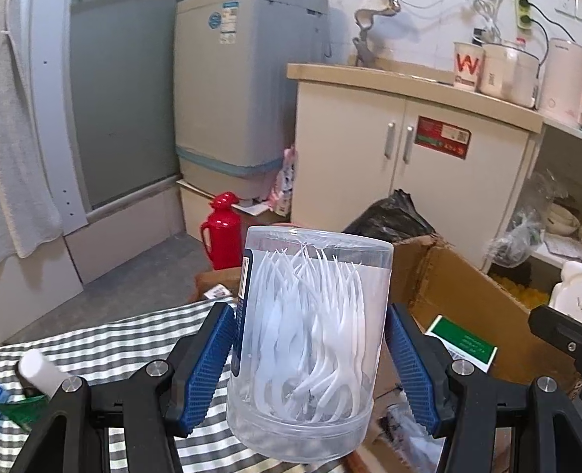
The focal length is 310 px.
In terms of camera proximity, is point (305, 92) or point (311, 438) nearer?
point (311, 438)

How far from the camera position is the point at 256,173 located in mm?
1067

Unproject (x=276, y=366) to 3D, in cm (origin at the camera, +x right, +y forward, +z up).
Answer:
(-0.5, 9.9, -4.4)

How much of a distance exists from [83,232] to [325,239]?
125.0 cm

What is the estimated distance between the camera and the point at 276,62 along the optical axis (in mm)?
891

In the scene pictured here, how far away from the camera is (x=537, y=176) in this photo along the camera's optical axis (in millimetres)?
671

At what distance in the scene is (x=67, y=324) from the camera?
0.924 meters

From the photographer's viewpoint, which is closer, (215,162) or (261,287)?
(261,287)

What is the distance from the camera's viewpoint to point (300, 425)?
0.301 ft

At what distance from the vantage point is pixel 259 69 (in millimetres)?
855

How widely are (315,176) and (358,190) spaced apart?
0.158 m

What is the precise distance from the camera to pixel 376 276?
109mm

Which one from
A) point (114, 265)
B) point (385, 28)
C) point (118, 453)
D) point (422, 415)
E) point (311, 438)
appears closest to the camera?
point (422, 415)

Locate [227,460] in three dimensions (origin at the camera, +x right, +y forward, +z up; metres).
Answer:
(-0.063, 0.231, -0.211)

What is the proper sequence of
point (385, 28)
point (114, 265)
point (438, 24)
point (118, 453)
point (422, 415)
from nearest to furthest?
point (422, 415) < point (118, 453) < point (438, 24) < point (385, 28) < point (114, 265)

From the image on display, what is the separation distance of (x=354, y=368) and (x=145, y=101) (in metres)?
1.277

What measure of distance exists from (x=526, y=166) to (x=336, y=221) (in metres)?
0.621

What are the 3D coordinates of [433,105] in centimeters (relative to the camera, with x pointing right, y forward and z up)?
(35.7, 66.9, 33.0)

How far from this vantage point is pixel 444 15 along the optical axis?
2.656 feet

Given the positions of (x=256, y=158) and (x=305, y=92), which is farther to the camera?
(x=256, y=158)

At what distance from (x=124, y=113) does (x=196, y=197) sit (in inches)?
18.81

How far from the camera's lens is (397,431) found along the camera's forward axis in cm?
26.0

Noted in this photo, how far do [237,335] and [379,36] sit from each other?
1.272 metres
